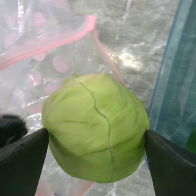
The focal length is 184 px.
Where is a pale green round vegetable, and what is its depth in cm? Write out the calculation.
Location: (94, 126)
Opposite edges: (82, 75), (112, 182)
Size in the image = sqrt((112 - 82)**2 + (182 - 75)**2) = 111 px
Physical size ~ 8.3 cm
Distance from the camera = focal length * physical size / size in the image = 184 * 8.3 / 111 = 13.8 cm
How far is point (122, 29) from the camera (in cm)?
29.2
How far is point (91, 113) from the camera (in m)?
0.12
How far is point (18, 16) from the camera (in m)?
0.34
